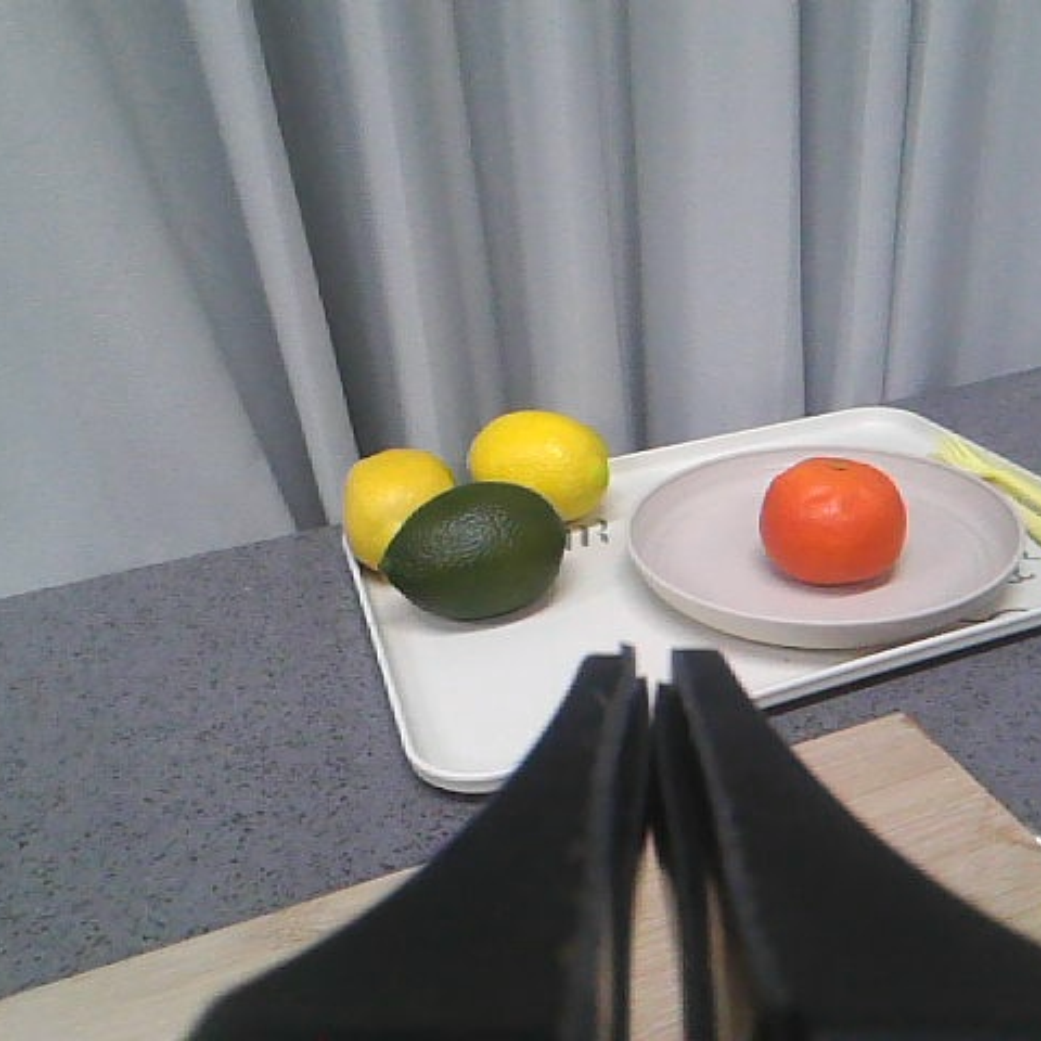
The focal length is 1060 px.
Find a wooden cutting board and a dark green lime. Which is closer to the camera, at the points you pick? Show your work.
Wooden cutting board: at (888, 770), depth ≈ 38.5 cm
Dark green lime: at (478, 554), depth ≈ 48.6 cm
Depths: 38.5 < 48.6
Closer: wooden cutting board
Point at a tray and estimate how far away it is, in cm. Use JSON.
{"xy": [478, 688], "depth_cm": 46.8}
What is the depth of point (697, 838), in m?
0.094
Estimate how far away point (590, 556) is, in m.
0.576
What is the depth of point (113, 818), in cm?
41.0
